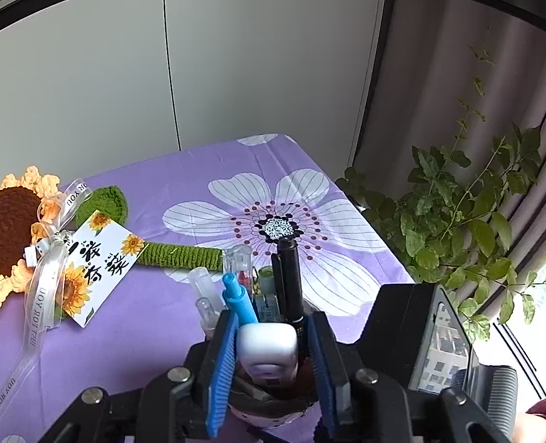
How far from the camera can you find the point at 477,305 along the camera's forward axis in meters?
0.48

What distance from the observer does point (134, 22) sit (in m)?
0.43

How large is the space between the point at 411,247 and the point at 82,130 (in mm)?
712

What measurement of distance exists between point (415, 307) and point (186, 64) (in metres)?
0.62

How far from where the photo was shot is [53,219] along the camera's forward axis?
273 millimetres

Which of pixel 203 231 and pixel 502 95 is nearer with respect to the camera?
pixel 203 231

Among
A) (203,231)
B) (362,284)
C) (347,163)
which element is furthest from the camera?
(347,163)

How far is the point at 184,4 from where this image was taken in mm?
452

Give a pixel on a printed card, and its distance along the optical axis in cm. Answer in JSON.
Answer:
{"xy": [99, 264], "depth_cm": 26.3}

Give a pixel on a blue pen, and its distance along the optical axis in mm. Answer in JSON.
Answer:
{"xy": [238, 299], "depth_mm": 123}

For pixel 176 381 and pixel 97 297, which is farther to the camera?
pixel 97 297

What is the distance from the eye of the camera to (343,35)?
2.081ft

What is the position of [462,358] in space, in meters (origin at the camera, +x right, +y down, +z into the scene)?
(0.093, 0.065, 0.110)

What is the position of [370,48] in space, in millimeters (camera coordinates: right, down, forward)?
(265, -490, 686)

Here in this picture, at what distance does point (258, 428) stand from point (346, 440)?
151 mm

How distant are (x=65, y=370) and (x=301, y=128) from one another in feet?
2.53

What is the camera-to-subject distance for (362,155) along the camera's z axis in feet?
3.21

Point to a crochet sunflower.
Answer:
[3,240]

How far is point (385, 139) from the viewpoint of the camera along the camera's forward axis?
0.86 m

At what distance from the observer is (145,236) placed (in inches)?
12.97

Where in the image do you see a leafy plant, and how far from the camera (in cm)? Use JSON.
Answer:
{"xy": [458, 230], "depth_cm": 54.0}
